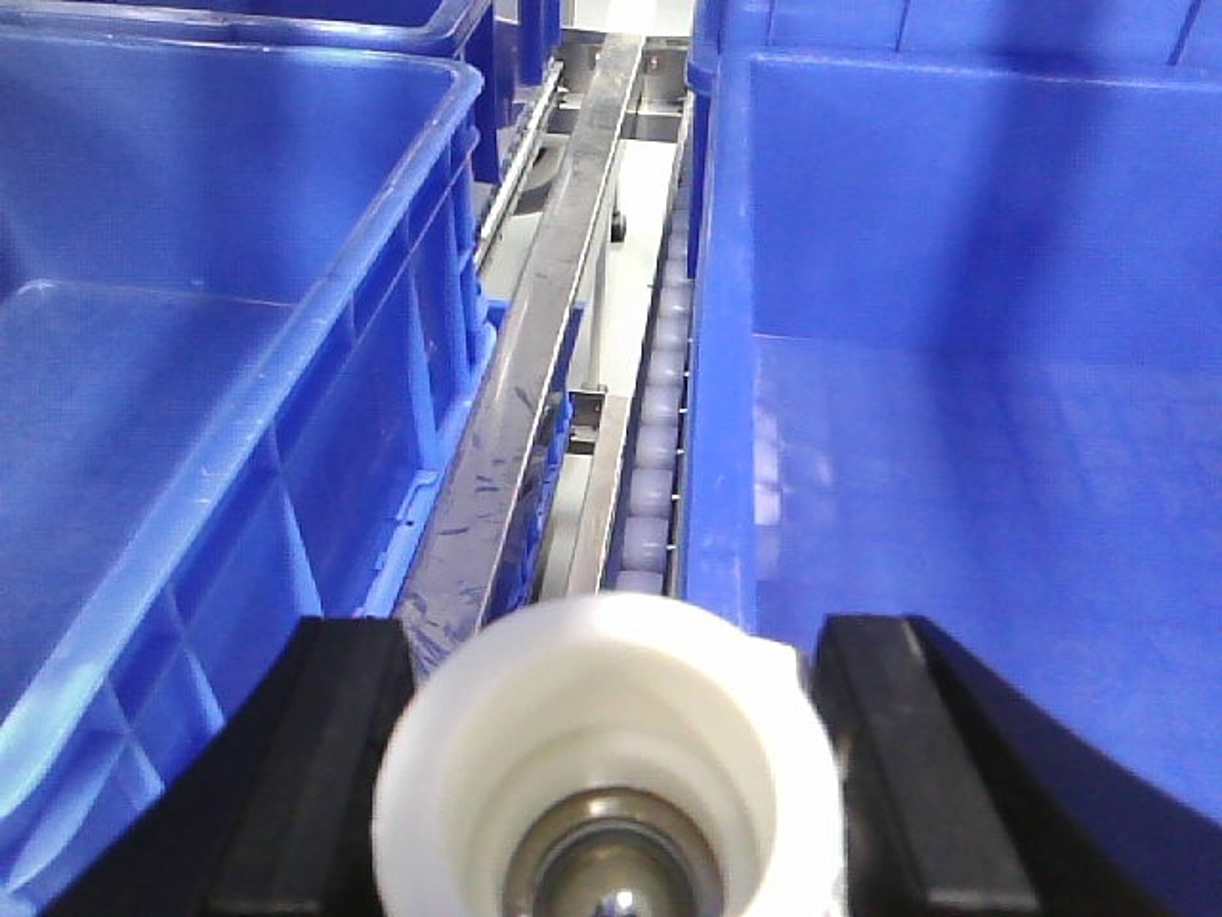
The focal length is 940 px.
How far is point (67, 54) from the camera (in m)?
0.507
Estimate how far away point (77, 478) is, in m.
0.485
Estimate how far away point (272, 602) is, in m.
0.317
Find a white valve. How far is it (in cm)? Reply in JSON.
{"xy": [571, 725], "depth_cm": 10.3}
